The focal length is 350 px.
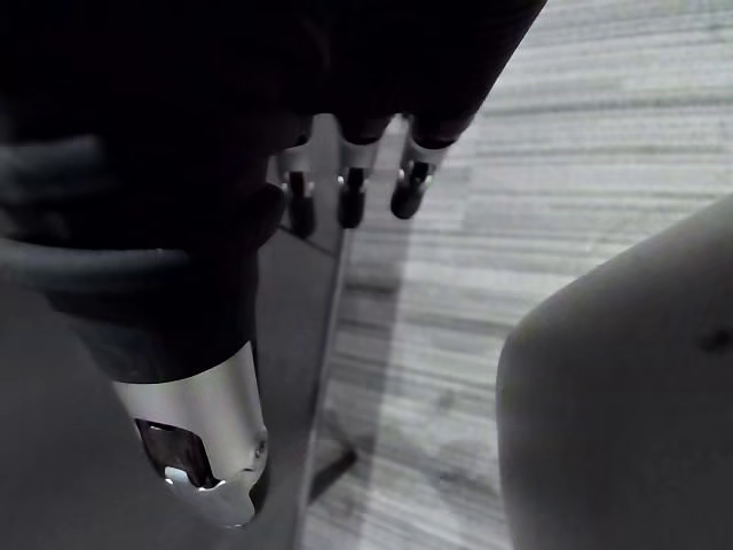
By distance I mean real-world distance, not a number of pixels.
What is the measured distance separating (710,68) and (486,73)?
2.096 feet

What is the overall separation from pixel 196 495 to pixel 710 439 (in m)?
0.21

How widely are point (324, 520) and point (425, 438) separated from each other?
0.24 metres

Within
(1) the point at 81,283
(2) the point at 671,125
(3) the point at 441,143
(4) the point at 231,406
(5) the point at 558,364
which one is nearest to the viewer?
(1) the point at 81,283

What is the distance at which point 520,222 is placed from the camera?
0.53m

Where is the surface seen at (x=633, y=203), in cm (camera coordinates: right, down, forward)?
(37.9, -11.6, 47.0)

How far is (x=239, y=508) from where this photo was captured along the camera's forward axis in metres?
0.08

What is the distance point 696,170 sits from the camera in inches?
17.46

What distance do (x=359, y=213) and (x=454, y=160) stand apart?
0.50 metres

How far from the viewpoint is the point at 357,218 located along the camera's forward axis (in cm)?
14.9

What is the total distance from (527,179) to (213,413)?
1.895ft

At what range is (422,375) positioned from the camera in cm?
56.3

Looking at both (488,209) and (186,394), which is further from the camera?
(488,209)

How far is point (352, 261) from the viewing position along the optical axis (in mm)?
651

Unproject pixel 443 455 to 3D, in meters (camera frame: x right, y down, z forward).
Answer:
(0.134, 0.257, 0.532)

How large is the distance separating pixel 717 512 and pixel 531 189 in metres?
0.47

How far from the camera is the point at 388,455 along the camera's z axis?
570 mm

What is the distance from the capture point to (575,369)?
202 millimetres

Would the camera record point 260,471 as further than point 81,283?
Yes

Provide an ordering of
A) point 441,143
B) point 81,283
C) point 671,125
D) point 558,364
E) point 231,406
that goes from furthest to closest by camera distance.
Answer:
point 671,125 > point 558,364 > point 441,143 > point 231,406 > point 81,283

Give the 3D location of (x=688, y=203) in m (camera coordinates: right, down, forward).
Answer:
(0.432, -0.111, 0.444)

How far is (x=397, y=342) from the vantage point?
58.8cm

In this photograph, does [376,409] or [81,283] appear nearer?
[81,283]
